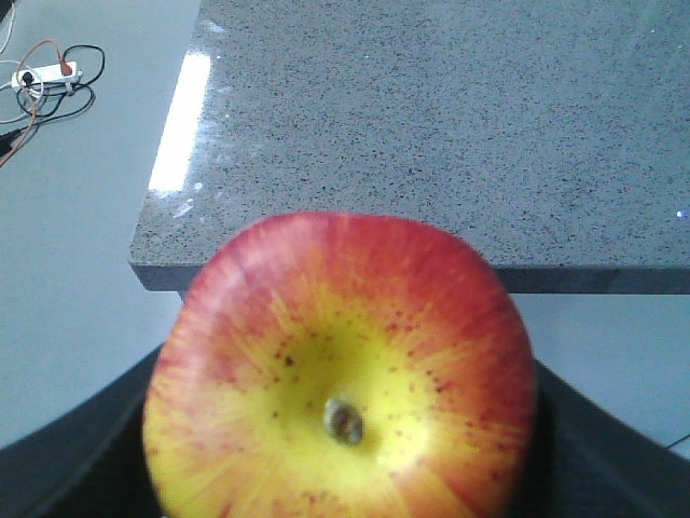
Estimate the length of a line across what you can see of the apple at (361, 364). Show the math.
Physical span: about 5.9 cm
Edge pixels: (156, 364), (533, 364)
Span in pixels = 533 - 156 = 377 px
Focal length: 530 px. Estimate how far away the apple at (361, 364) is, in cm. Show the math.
Distance = focal length * physical span / span in pixels = 530 * 5.9 / 377 = 8.3 cm
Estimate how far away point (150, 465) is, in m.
0.079
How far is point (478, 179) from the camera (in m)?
0.438
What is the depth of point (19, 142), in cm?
167.8
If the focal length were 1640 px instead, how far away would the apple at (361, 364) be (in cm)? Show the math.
Distance = focal length * physical span / span in pixels = 1640 * 5.9 / 377 = 25.7 cm
